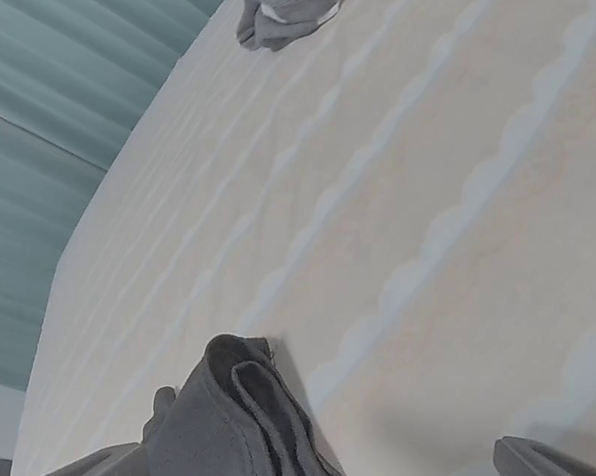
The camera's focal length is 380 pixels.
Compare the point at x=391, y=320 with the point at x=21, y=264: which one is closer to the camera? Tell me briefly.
Going with the point at x=391, y=320.
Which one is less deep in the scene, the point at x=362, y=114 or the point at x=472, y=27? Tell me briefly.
It looks like the point at x=472, y=27 is nearer.
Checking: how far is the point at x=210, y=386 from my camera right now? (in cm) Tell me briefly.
About 16.6 cm.
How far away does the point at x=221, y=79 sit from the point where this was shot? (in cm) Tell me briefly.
Roughly 55.2 cm from the viewpoint.
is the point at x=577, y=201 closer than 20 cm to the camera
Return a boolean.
True
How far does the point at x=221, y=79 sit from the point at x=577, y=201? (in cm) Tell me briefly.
53.6 cm
